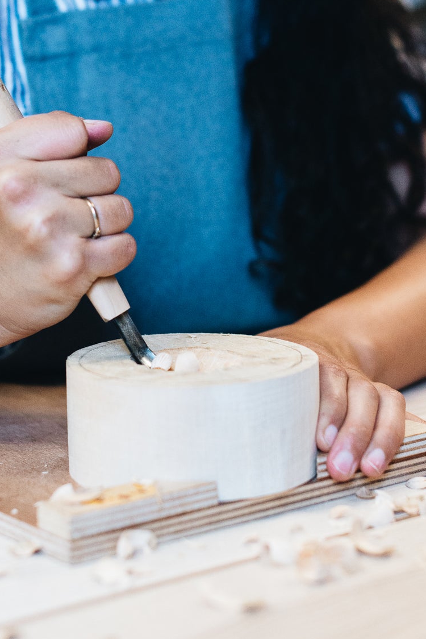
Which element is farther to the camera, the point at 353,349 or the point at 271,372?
the point at 353,349

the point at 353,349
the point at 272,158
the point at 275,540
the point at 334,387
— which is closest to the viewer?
the point at 275,540

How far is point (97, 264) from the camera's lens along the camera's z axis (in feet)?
2.34

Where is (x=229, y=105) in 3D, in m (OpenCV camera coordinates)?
(0.02, -0.20, 1.07)

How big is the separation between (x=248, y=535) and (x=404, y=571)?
0.30ft

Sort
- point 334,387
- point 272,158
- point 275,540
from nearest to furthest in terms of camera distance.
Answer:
1. point 275,540
2. point 334,387
3. point 272,158

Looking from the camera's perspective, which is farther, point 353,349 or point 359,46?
point 359,46

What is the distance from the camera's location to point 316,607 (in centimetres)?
56

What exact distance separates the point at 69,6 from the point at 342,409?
0.49 metres

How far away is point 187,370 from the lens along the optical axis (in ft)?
2.25

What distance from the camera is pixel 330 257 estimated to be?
1148 mm

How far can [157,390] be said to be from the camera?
63cm

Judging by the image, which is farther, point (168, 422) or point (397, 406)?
point (397, 406)

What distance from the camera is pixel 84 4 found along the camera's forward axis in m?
1.03

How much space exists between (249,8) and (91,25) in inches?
9.8

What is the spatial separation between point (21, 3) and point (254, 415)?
20.6 inches

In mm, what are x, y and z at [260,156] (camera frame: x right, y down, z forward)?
(47, -159, 1106)

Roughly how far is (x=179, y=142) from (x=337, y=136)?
0.69ft

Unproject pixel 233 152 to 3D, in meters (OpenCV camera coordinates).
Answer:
(0.02, -0.16, 1.08)

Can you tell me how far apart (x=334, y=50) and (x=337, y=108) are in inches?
2.7

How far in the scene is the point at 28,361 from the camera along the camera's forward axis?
0.95 m

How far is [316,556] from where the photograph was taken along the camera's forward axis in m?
0.61

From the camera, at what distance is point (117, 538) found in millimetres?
624
